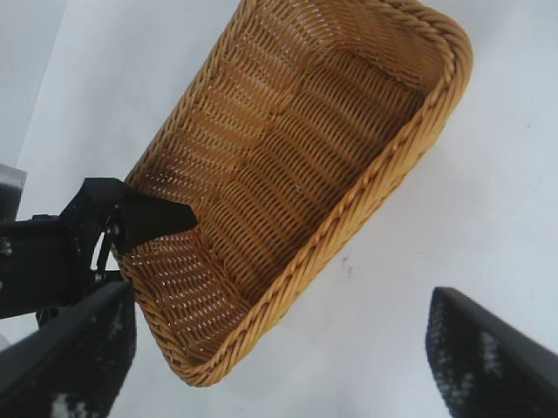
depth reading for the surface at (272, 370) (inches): 14
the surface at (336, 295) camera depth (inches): 13
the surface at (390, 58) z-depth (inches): 13
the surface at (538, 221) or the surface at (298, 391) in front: surface at (538, 221)
